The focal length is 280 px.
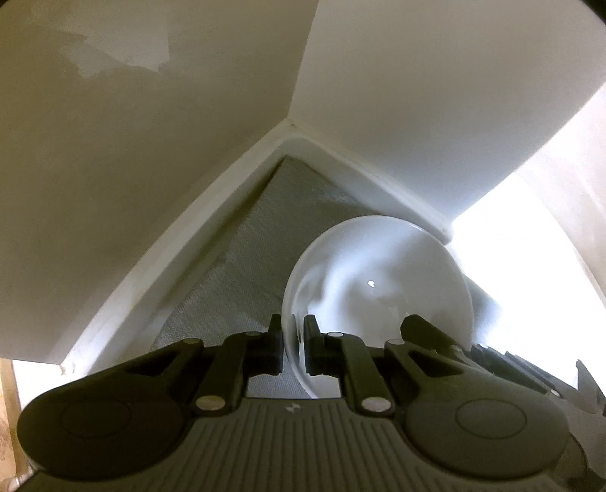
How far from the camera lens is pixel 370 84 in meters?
0.158

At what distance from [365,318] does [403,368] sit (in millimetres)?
115

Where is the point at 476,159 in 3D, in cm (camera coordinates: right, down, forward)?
(12.3, -6.5, 15.5)

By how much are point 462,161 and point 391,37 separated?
97 mm

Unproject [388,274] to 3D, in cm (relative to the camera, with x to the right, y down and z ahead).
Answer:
(6.2, 1.4, 18.4)

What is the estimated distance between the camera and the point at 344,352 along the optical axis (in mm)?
91

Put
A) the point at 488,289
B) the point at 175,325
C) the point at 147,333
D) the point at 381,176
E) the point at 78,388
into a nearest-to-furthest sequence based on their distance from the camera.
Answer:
the point at 78,388 < the point at 147,333 < the point at 175,325 < the point at 381,176 < the point at 488,289

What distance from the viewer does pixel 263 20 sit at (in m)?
0.088

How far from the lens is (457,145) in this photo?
15.7 centimetres

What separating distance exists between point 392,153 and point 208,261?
0.159 m

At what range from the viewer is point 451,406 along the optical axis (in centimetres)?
5.3

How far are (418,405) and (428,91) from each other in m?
0.169

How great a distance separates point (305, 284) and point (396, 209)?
0.113 meters

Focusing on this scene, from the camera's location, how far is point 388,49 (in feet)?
0.426

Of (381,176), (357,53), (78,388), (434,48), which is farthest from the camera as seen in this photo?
(381,176)

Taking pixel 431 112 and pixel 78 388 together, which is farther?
pixel 431 112

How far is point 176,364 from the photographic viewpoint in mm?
75

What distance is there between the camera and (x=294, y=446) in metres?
0.046

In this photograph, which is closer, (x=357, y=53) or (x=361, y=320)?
(x=357, y=53)

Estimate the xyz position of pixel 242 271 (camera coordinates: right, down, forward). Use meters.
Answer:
(-0.040, 0.013, 0.207)

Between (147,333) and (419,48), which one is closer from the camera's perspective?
(419,48)

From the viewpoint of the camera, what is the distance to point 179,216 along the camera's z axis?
0.504 feet

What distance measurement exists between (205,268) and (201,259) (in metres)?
0.014
